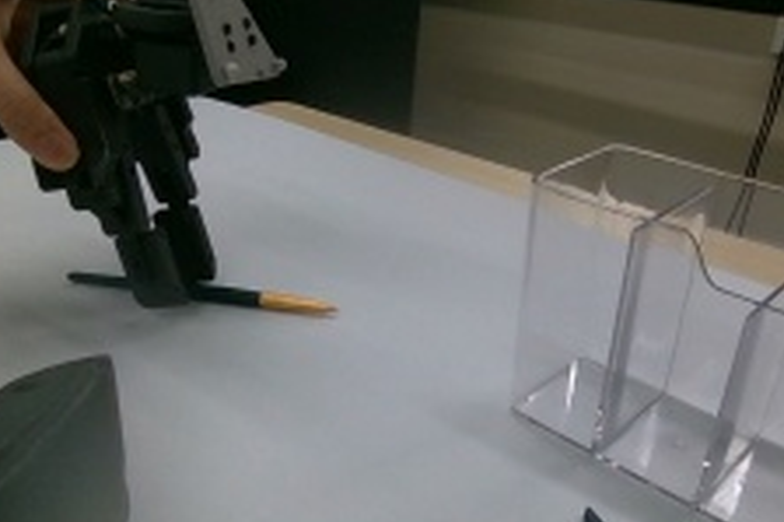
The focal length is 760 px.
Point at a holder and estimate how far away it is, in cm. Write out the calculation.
Position in the image: (670, 348)
Edge pixels: (631, 471), (770, 188)
Apparent size = √((770 − 631)² + (471 − 188)²) = 315 px
Real size ≈ 11.1 cm
Depth = focal length × real size / apparent size = 760 × 11.1 / 315 = 26.8 cm
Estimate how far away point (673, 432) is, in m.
0.26
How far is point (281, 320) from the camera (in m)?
0.37
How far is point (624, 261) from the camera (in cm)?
24.8
